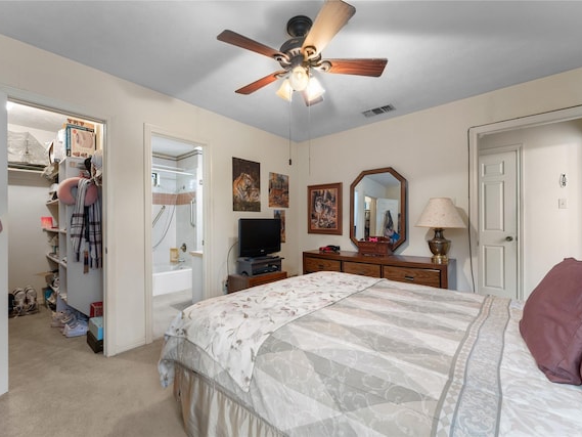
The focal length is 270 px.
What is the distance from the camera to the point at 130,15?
1.66 metres

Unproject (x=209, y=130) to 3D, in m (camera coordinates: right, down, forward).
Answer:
(-0.98, -1.05, 3.13)

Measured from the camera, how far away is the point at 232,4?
5.17ft

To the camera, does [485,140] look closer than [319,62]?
No

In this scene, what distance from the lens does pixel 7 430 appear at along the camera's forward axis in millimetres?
1473

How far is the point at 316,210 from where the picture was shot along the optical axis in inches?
163

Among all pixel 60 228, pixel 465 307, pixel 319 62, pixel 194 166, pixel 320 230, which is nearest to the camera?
pixel 465 307

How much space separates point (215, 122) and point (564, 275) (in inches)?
127

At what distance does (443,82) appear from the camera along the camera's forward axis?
2.56 meters

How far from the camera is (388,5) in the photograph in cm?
161

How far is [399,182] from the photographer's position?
132 inches

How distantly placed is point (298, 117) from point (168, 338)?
9.39 feet

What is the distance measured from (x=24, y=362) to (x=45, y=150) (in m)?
2.83

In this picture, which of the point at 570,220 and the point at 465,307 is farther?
the point at 570,220

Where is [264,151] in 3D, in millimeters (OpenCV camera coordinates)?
(-394, -973, 3866)

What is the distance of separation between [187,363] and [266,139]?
3.19 m

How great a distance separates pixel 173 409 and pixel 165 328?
143 cm

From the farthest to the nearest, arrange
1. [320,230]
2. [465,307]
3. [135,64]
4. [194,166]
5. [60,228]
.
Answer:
[194,166]
[320,230]
[60,228]
[135,64]
[465,307]

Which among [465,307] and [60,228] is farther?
[60,228]

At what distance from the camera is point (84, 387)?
6.13 ft

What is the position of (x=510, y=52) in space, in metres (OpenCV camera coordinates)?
(1.71, -1.29, 2.13)

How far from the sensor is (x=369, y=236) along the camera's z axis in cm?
354

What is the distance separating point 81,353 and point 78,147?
2169mm
